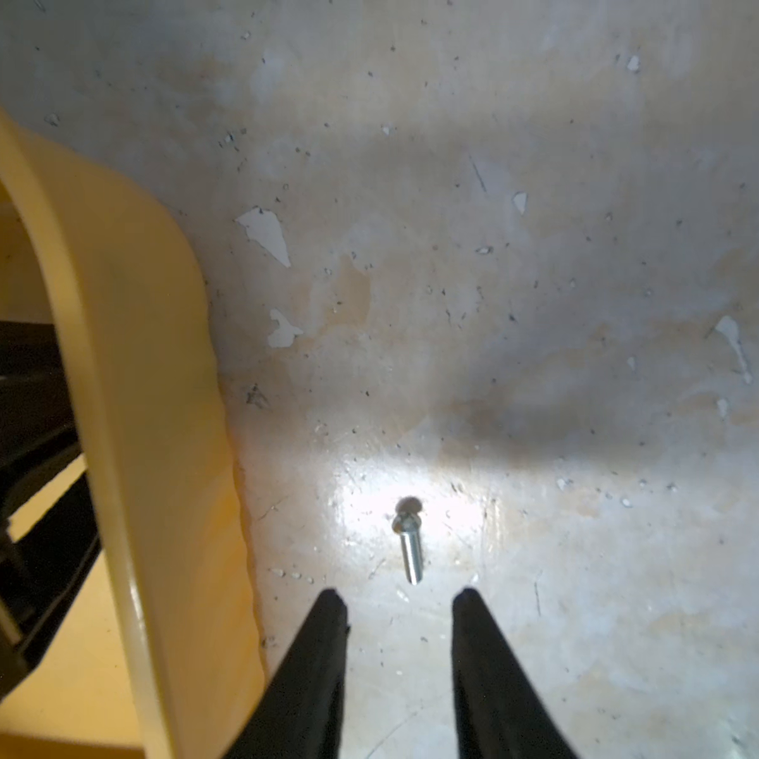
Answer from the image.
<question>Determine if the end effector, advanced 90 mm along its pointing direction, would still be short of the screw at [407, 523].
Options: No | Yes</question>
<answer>No</answer>
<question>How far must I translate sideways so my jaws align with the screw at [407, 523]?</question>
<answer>Right 0.010 m</answer>
